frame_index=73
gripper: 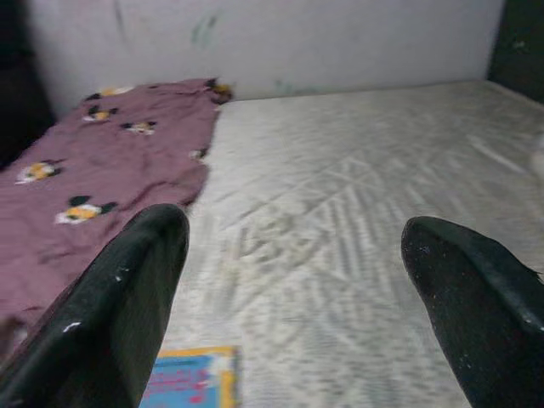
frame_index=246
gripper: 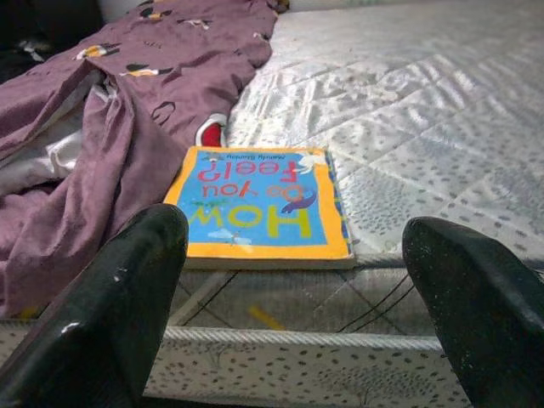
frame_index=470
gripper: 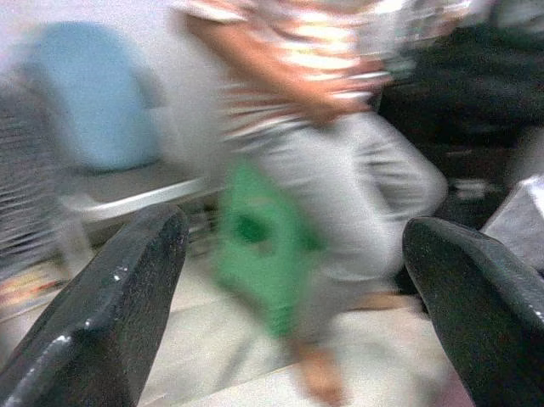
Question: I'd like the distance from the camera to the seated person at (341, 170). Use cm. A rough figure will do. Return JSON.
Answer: {"result_cm": 71}

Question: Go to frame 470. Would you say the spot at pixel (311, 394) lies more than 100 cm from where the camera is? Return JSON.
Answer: {"result": false}

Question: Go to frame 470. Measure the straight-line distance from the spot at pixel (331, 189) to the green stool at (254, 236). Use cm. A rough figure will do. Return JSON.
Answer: {"result_cm": 33}

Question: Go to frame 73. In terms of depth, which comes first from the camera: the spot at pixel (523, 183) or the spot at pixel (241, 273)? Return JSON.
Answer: {"result": "spot at pixel (241, 273)"}

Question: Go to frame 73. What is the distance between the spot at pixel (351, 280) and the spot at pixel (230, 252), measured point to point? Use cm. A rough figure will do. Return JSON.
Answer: {"result_cm": 23}

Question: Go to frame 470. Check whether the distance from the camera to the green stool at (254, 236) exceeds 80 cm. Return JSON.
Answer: {"result": true}

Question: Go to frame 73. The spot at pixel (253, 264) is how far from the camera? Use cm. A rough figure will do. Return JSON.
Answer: {"result_cm": 61}

